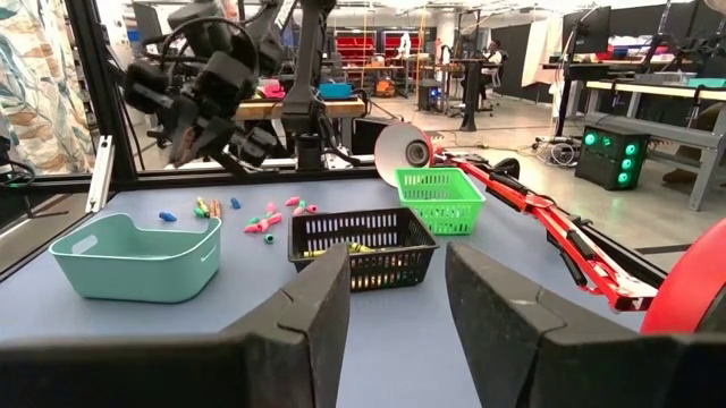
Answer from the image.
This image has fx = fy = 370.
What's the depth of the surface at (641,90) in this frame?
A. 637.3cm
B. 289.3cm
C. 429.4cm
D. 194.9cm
B
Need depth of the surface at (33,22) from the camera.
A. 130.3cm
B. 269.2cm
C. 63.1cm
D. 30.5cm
B
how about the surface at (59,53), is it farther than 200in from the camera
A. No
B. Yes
A
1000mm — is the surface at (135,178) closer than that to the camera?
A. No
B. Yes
B
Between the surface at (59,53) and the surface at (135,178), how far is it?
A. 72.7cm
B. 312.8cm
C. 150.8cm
B
